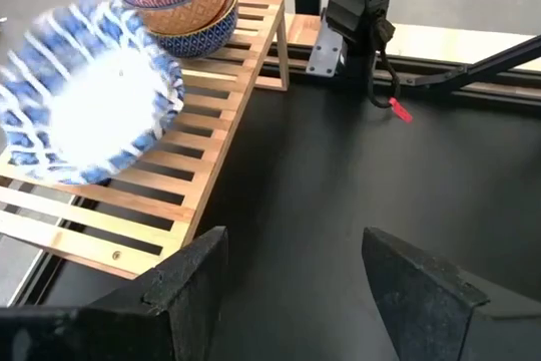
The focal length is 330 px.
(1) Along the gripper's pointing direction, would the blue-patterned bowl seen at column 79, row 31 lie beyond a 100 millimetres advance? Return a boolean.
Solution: True
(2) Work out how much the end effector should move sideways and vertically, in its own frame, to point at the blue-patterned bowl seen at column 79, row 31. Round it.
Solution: 20 centimetres left; 9 centimetres up.
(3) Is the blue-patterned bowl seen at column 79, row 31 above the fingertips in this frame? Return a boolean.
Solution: True.
